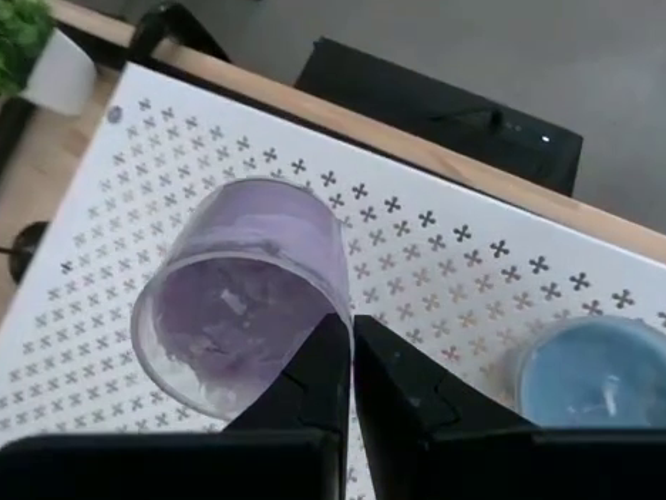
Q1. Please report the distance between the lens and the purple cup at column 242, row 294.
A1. Approx. 125 mm

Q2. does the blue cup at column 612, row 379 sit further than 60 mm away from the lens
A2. Yep

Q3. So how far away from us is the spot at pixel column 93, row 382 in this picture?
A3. Approx. 224 mm

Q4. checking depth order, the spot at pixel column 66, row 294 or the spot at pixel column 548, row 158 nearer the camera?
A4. The spot at pixel column 66, row 294

